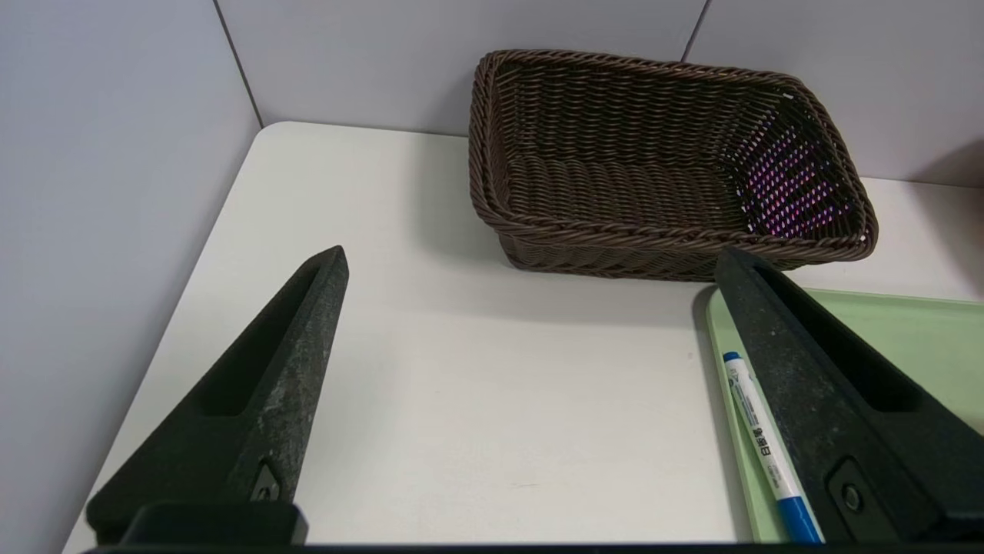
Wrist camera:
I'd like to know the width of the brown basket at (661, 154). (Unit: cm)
The brown basket at (661, 154): about 19.3 cm.
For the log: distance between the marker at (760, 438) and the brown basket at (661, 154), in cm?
They're about 27.9 cm apart.
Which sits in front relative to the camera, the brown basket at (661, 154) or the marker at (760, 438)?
I'd say the marker.
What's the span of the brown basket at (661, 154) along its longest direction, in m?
0.300 m, roughly.
